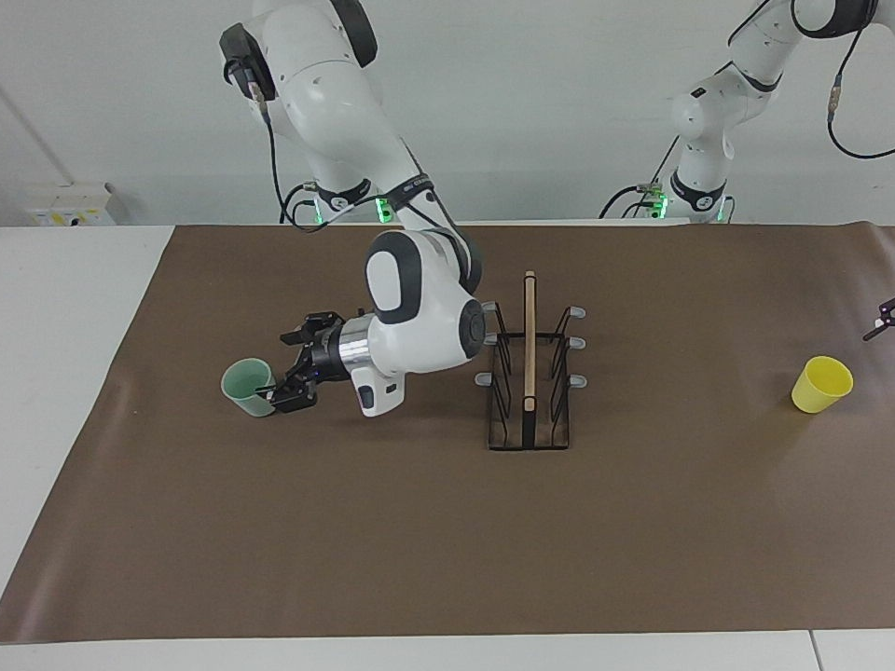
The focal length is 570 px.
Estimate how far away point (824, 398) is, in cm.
94.8
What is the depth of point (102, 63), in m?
1.546
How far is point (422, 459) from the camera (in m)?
0.928
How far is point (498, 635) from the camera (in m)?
0.782
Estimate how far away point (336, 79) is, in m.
0.685
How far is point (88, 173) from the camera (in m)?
1.825
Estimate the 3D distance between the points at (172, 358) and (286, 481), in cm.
34.3
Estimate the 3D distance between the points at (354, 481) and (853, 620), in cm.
75.5
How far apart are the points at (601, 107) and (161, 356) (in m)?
1.334
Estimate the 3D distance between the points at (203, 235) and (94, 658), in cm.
79.1
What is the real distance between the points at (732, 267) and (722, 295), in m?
0.082
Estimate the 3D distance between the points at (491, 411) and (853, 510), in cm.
59.3
